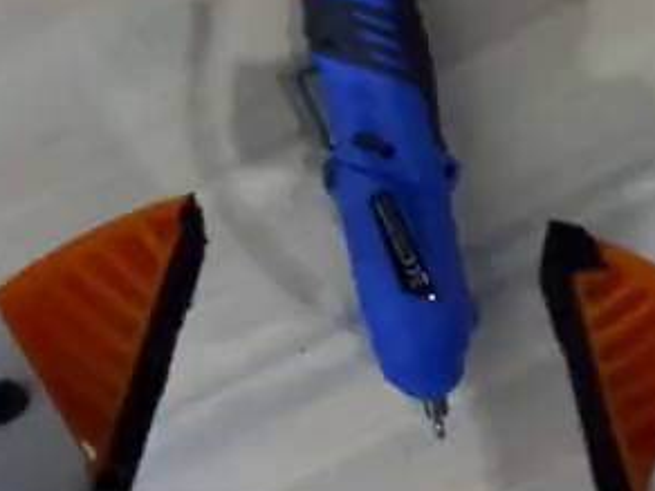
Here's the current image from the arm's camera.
Measured from the camera, the spot at pixel column 294, row 411 is 39 centimetres away.
In camera coordinates, the spot at pixel column 234, row 95 has a depth of 35 centimetres.
Relative to the camera, the spot at pixel column 510, row 337 sits at a depth of 38 centimetres.
From where the picture was taken, the spot at pixel column 200, row 471 is about 40 centimetres away.
Looking through the camera, the spot at pixel column 447, row 97 is about 35 centimetres away.
Measured from the camera, the spot at pixel column 272, row 373 is 38 centimetres away.
